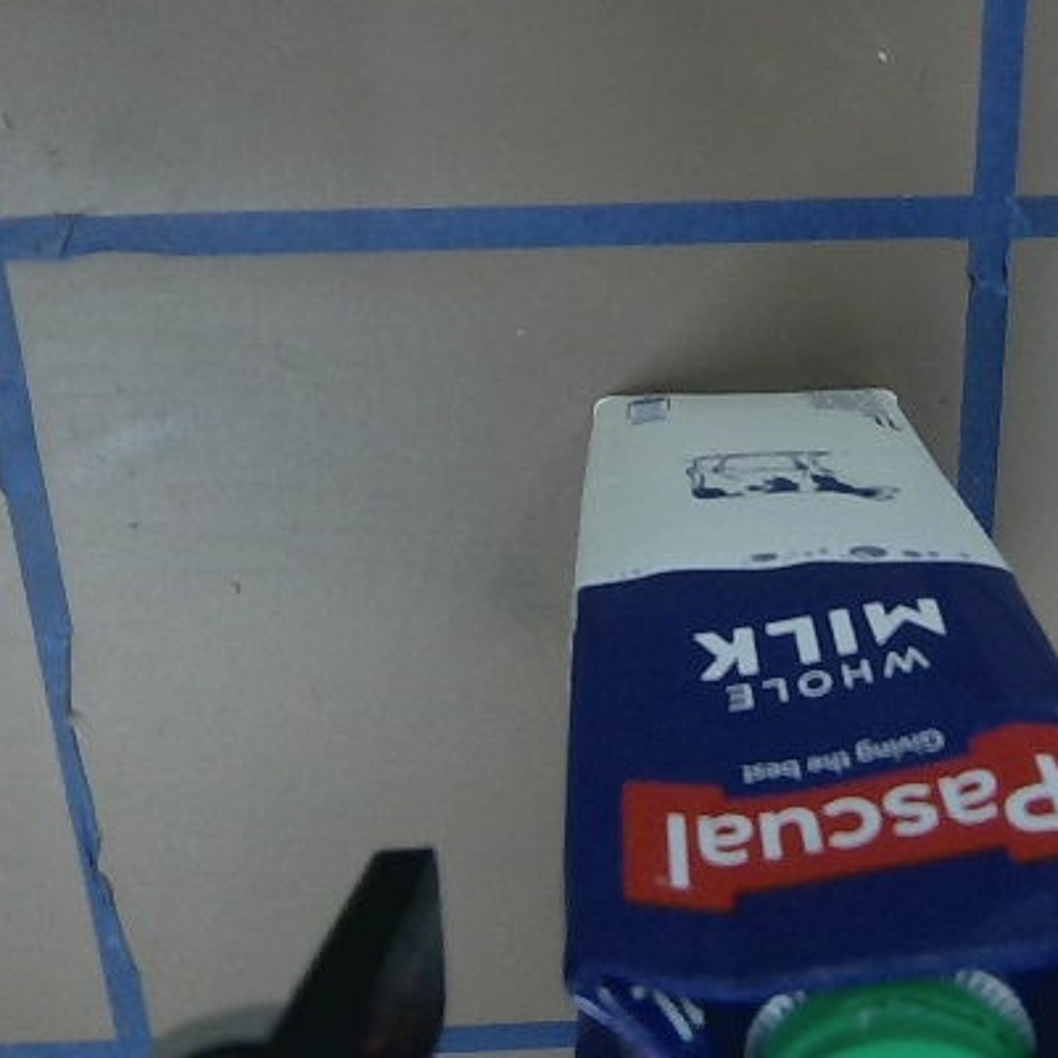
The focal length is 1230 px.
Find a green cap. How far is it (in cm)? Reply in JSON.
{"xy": [966, 1017], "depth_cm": 13.1}
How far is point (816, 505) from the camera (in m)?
0.220
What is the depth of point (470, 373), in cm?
29.9
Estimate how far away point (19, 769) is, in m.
0.329
